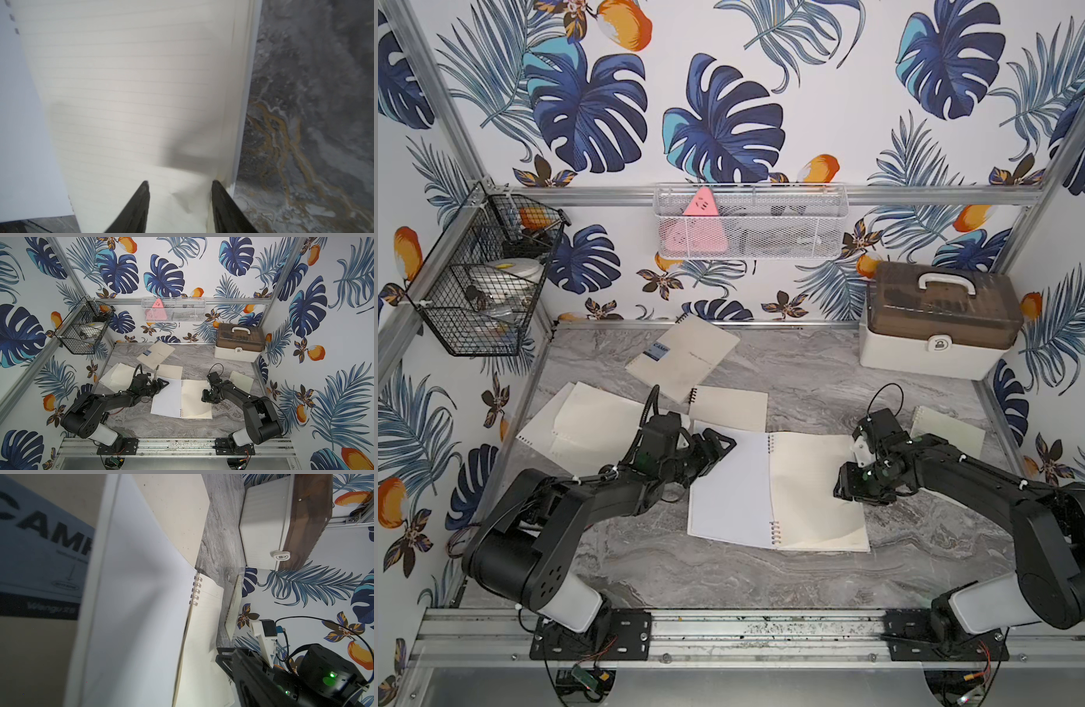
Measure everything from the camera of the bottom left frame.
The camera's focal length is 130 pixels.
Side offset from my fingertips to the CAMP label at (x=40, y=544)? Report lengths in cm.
left: 7 cm
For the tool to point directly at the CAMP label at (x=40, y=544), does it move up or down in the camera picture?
up
